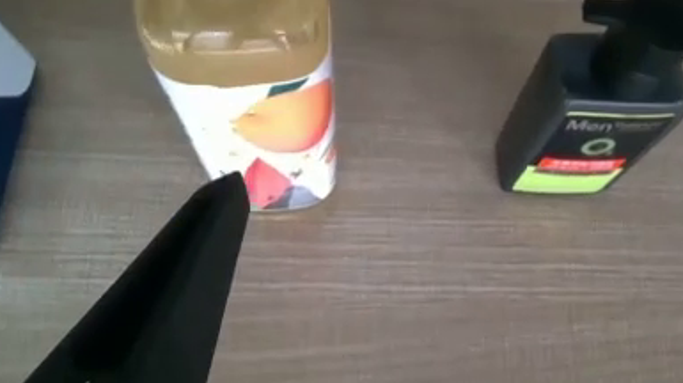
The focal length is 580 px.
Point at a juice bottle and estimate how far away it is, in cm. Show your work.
Pixel: (242, 61)
Opposite edges: (148, 58), (330, 51)
Size in the image = sqrt((330 - 148)^2 + (58 - 51)^2) = 182 px
Real size: about 5.7 cm
Distance = focal length * real size / size in the image = 580 * 5.7 / 182 = 18.2 cm
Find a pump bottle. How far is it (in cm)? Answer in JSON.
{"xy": [596, 96], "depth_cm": 21.5}
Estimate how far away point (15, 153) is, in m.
0.287
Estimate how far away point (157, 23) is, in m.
0.167
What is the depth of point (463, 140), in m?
0.323
